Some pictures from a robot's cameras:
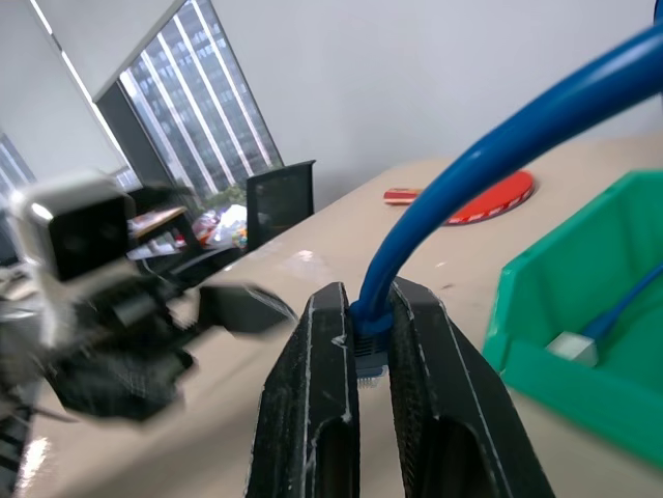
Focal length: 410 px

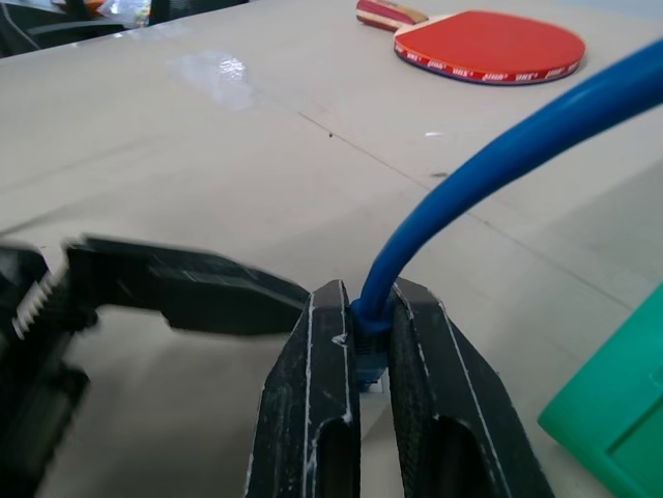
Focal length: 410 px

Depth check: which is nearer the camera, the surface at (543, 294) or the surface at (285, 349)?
The surface at (285, 349)
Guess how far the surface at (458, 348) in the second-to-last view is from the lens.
2.7 inches
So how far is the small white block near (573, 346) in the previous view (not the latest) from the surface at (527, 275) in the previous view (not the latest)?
1.9 inches
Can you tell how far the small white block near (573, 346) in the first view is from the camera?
9.1 inches
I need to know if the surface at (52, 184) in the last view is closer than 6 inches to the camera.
No
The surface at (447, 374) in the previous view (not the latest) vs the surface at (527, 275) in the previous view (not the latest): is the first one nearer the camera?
Yes
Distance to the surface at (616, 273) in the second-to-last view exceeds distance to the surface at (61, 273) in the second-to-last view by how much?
3.1 inches
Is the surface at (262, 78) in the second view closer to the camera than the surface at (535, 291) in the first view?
No
